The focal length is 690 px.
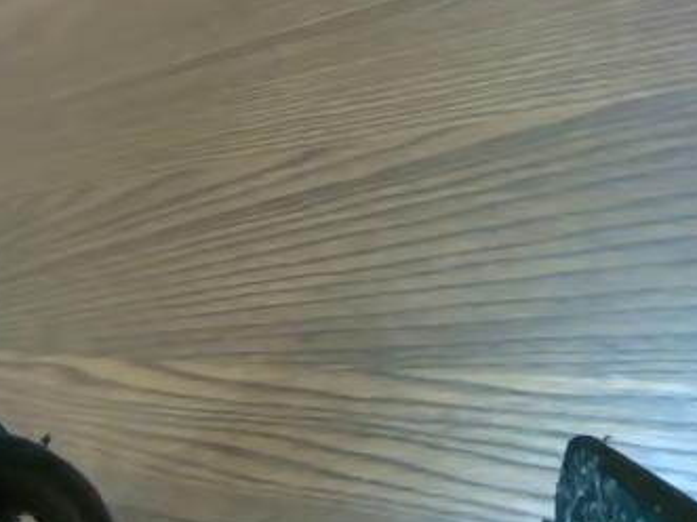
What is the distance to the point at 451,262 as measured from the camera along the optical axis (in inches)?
11.95

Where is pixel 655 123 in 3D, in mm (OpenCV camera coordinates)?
(125, -57, 284)

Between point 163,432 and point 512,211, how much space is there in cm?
20.0

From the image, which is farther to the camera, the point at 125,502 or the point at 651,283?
the point at 125,502

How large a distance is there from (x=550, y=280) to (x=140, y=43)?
370mm

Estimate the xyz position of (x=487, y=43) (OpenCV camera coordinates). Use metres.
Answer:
(0.069, -0.109, 0.342)

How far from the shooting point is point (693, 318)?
0.821ft

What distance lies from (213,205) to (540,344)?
203mm

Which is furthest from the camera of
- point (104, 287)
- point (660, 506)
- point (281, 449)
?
point (104, 287)

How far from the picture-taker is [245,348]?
33.9 cm

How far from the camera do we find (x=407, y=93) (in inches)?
13.93

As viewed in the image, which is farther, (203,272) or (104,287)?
(104,287)

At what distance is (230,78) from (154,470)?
24.0 centimetres

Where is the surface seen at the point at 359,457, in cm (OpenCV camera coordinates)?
(0.4, 8.1, 28.9)

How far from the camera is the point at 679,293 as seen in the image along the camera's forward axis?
0.26m

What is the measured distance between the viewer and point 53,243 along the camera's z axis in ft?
1.49

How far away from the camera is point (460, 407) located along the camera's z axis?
27.7 centimetres

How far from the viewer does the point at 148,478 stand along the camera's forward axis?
336 millimetres

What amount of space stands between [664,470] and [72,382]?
30.4cm

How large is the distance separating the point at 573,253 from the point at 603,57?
0.10m

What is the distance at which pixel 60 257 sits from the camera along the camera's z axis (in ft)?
1.45

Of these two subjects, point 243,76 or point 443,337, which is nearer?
point 443,337

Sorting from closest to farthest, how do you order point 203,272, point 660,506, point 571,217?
point 660,506
point 571,217
point 203,272
